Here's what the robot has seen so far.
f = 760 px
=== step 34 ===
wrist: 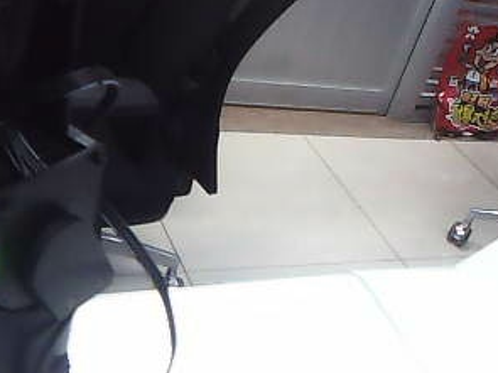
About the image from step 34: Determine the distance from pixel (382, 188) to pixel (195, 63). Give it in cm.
~96 cm
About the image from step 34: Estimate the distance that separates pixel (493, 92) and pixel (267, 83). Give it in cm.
~66 cm
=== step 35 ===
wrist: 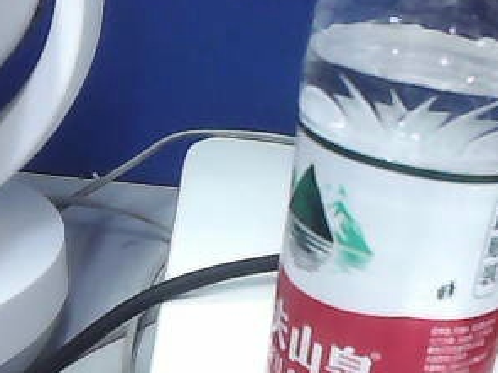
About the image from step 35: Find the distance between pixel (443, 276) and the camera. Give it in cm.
~17 cm
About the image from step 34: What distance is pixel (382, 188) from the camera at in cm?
~196 cm
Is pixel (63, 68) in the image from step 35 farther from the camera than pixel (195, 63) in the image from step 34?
no
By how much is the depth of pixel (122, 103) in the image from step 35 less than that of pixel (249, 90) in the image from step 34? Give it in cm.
156 cm
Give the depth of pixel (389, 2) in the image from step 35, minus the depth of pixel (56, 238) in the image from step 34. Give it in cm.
-16 cm
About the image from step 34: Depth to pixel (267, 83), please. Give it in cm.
~210 cm
